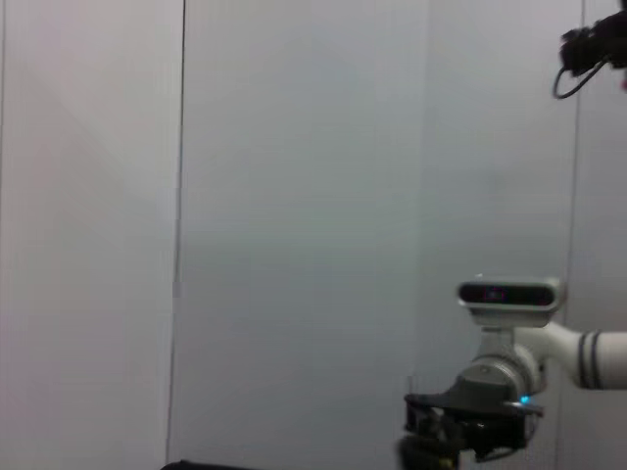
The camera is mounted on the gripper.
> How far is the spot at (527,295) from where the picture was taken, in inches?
27.4
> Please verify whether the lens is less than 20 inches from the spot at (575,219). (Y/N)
N.
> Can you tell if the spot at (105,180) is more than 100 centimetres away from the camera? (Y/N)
N.
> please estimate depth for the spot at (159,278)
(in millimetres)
965
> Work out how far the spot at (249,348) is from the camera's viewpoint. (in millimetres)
994
